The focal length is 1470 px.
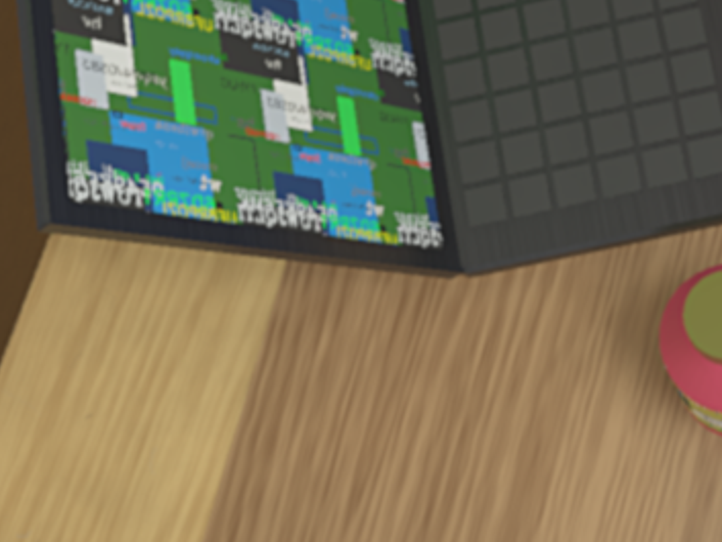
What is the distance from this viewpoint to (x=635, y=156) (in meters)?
0.598

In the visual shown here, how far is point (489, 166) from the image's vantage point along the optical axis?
2.021ft

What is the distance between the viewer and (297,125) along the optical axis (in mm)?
576

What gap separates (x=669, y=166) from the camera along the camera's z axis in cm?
59.3

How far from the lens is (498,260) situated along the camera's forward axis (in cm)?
60.6

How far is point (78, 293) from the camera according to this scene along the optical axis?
67.4 centimetres

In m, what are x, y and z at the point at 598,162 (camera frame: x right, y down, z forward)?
(0.098, -0.045, 0.602)

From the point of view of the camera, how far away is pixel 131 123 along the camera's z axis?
52.7cm

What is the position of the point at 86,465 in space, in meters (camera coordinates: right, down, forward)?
(-0.118, 0.084, 0.653)

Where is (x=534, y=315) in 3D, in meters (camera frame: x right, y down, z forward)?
(0.072, 0.019, 0.608)

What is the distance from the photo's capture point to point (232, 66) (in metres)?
0.564

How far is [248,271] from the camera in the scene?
0.653 m
